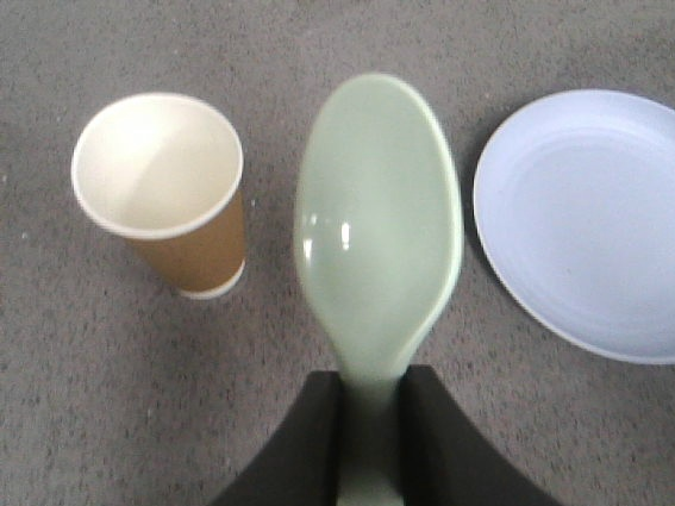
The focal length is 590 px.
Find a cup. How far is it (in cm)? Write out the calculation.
Position in the image: (157, 161)
Opposite edges: (155, 93), (160, 275)
Size in the image = √((160 - 155)² + (275 - 93)²) = 182 px
Physical size ≈ 10.7 cm
Distance from the camera = focal length · physical size / size in the image = 590 · 10.7 / 182 = 34.7 cm
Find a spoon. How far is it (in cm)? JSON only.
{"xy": [376, 217], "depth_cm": 12.2}
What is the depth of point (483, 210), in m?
0.435
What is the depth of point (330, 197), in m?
0.124
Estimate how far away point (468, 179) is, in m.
0.472
